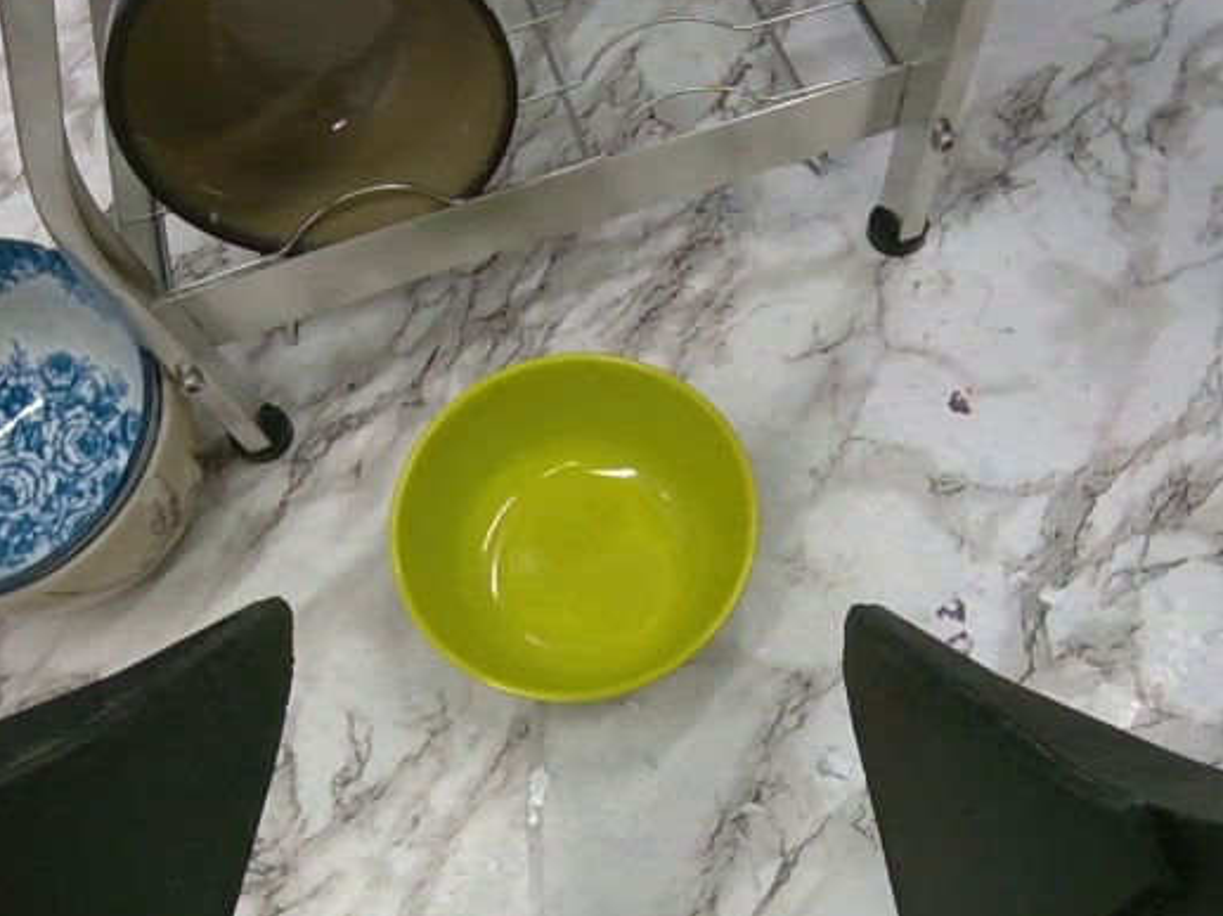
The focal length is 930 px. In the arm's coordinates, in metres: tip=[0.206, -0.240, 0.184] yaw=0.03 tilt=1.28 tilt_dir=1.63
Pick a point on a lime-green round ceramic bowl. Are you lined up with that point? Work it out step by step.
Lime-green round ceramic bowl: pixel (578, 502)
Spot straight below the gripper: (637, 770)
Gap right in the picture ≈ -0.019 m
Gap up in the picture ≈ 0.091 m
Picture right, in the arm's axes = (cos(yaw), sin(yaw)) = (cos(0.03), sin(0.03)) = (1.000, 0.030)
Picture up, in the arm's axes = (-sin(yaw), cos(yaw)) = (-0.030, 1.000)
Move = gap right · picture right + gap up · picture up = -0.019 · (1.000, 0.030) + 0.091 · (-0.030, 1.000) = (-0.022, 0.090) m
Goal = tip + move = (0.206, -0.240) + (-0.022, 0.090) = (0.184, -0.150) m
Distance to move = √((-0.022)² + 0.090²) = 0.093 m
Lined up (within 0.02 m)? 0.093 ≥ 0.02, so no
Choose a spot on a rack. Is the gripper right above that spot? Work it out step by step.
Rack: pixel (781, 117)
Spot straight below the gripper: (637, 770)
Gap right in the picture ≈ 0.056 m
Gap up in the picture ≈ 0.197 m
Picture right, in the arm's axes = (cos(yaw), sin(yaw)) = (cos(0.03), sin(0.03)) = (1.000, 0.030)
Picture up, in the arm's axes = (-sin(yaw), cos(yaw)) = (-0.030, 1.000)
Move = gap right · picture right + gap up · picture up = 0.056 · (1.000, 0.030) + 0.197 · (-0.030, 1.000) = (0.050, 0.199) m
Goal = tip + move = (0.206, -0.240) + (0.050, 0.199) = (0.256, -0.041) m
Distance to move = √(0.050² + 0.199²) = 0.205 m
Lined up (within 0.02 m)? 0.205 ≥ 0.02, so no
